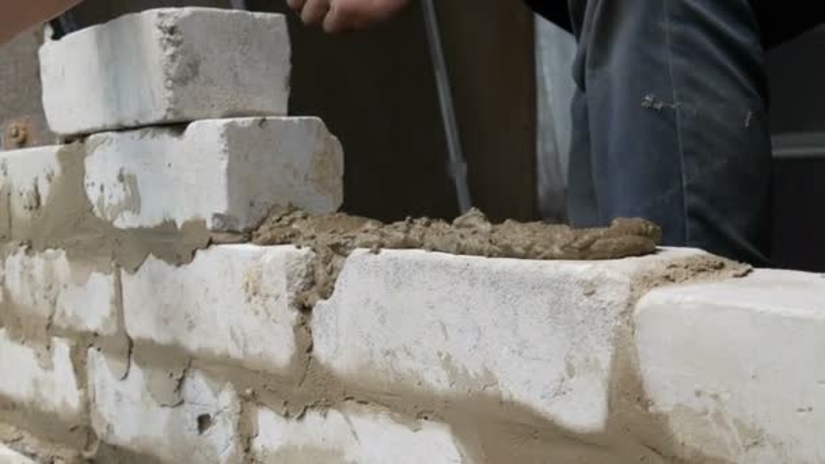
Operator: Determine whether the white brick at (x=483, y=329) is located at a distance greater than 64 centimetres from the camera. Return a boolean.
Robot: True
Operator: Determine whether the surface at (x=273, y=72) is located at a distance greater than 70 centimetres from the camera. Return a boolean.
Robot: True
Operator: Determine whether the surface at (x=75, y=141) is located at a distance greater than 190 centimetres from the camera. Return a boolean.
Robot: False
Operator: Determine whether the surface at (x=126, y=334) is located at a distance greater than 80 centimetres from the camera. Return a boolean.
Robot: True
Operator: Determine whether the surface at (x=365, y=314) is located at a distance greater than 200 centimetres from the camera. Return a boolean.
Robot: False
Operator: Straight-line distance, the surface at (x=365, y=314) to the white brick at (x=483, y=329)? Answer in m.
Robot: ~0.122 metres
